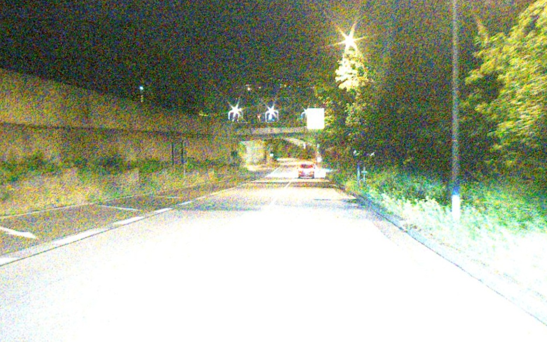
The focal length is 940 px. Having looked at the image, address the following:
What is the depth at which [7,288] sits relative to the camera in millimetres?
11872

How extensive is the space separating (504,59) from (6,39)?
5907cm

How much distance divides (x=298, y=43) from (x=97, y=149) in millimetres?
19109

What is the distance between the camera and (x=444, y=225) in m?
18.3

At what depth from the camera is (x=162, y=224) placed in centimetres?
2446

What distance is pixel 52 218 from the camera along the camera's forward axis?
27.3m

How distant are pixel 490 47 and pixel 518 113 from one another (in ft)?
23.1

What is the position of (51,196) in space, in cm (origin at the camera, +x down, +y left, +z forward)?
(83, 776, 3358)

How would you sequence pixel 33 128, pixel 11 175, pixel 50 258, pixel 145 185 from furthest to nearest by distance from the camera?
pixel 145 185 > pixel 33 128 > pixel 11 175 > pixel 50 258

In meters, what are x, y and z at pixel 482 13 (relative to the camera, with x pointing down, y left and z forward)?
(-4.10, -5.68, 25.42)

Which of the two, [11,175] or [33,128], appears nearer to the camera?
[11,175]

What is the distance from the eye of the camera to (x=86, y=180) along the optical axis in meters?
39.8

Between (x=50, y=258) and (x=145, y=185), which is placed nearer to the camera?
(x=50, y=258)

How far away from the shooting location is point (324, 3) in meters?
68.0

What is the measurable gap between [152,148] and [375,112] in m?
32.5

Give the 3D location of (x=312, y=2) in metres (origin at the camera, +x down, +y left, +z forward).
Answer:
(-11.53, -2.85, 67.81)

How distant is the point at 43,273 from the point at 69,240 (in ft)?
17.9

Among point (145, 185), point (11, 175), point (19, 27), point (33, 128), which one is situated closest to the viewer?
point (11, 175)

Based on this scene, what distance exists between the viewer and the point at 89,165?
45877 mm

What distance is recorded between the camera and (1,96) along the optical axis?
3659 centimetres

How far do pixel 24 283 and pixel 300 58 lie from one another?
55.5 m

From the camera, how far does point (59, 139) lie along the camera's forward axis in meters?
44.5

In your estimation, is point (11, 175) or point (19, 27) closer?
point (11, 175)
